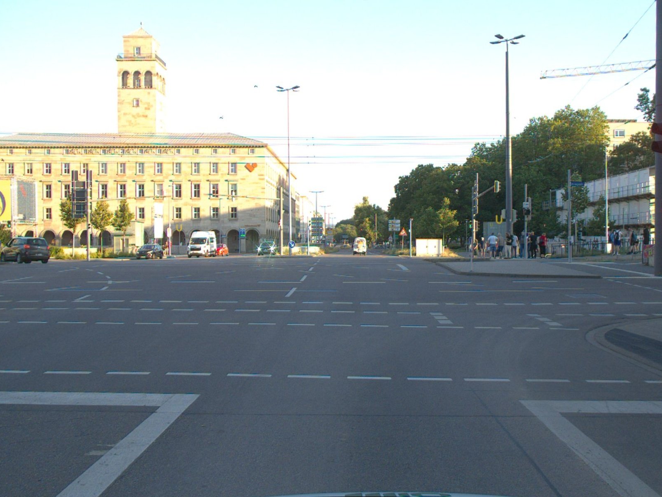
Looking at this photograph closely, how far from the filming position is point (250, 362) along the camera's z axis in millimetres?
8667

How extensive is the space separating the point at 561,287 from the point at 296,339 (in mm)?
12096

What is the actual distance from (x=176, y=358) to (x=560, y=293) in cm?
1247

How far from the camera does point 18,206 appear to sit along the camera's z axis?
8108cm

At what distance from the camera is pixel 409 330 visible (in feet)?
38.4

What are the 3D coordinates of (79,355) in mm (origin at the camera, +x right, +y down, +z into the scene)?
(-3387, 1372, 9192)

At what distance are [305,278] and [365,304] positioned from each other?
939 cm

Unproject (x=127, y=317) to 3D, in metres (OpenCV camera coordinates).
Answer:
(-4.06, 1.30, 13.58)

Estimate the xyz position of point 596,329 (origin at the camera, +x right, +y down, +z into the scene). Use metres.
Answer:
(4.88, 1.43, 12.08)

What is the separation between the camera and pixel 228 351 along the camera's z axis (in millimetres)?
9439

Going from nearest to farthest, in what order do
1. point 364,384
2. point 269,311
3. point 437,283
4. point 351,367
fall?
point 364,384, point 351,367, point 269,311, point 437,283

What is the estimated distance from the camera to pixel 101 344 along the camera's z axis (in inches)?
396

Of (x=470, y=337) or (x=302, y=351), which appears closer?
(x=302, y=351)

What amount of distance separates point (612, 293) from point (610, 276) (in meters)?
6.01

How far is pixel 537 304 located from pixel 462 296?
233 cm

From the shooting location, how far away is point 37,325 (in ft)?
40.2

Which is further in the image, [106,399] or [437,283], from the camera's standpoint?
[437,283]

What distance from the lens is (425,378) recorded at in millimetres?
7706

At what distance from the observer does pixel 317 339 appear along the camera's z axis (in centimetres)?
1059

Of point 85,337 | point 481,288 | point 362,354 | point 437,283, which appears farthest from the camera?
point 437,283

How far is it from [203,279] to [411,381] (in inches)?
708

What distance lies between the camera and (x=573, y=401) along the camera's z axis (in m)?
6.68

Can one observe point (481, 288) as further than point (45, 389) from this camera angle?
Yes
